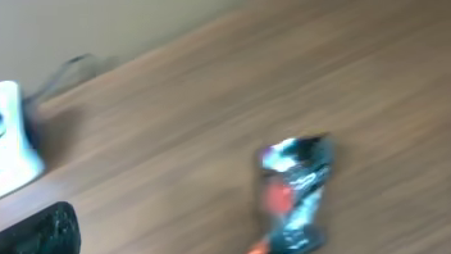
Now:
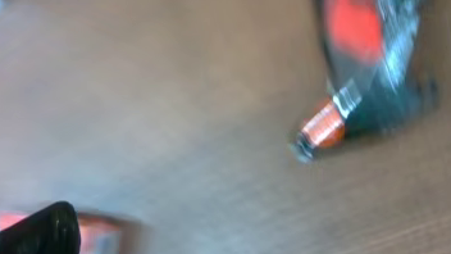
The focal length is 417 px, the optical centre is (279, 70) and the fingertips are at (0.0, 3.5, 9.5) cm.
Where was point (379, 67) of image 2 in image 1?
[290, 218]
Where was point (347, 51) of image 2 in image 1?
[271, 211]
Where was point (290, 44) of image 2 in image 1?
[234, 213]
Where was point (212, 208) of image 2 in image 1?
out of view
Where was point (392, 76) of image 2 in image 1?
[298, 223]
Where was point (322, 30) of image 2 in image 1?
[258, 202]
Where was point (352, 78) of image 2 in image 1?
[275, 228]
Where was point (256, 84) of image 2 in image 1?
[210, 237]
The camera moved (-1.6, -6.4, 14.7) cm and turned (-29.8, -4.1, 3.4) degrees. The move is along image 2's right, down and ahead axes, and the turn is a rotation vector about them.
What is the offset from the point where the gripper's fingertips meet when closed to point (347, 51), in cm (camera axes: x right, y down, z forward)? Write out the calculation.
In image 1: (271, 211)
Lens distortion: small
Without the rotation = (271, 211) rotated by (29.8, 4.1, -3.4) degrees = (303, -13)
Parallax in y = -13 − 51 = -64 px
Pixels from centre = -13 − 70 = -83 px
Depth = (focal length × move down − pixels from centre × move ahead) / parallax = (417 × (-6.4) − (-83) × 14.7) / (-64) = (-2668.8 − (-1220.1)) / (-64) = -1448.7 / (-64) = 22.6 cm
Right of the camera = (x − centre x) × depth / focal length = (347 − 279) × 22.6 / 417 = 3.7 cm
Down from the camera = (y − centre y) × depth / focal length = (51 − 70) × 22.6 / 417 = -1.0 cm
From the fingertips = (right, down, depth) − fingertips = (3.7, -1.0, 22.6) − (0.0, 3.5, 9.5) = (3.7, -4.5, 13.1) cm
Between the fingers? no
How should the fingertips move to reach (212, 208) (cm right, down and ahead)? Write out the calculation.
In image 1: out of view, so can't triangulate
Depth ≈ 24.7 cm
Right of the camera = (x − centre x) × depth / focal length = (212 − 279) × 24.7 / 417 = -4.0 cm
Down from the camera = (y − centre y) × depth / focal length = (208 − 70) × 24.7 / 417 = 8.2 cm
From the fingertips = (right, down, depth) − fingertips = (-4.0, 8.2, 24.7) − (0.0, 3.5, 9.5) = (-4.0, 4.7, 15.2) cm
Between the fingers? no
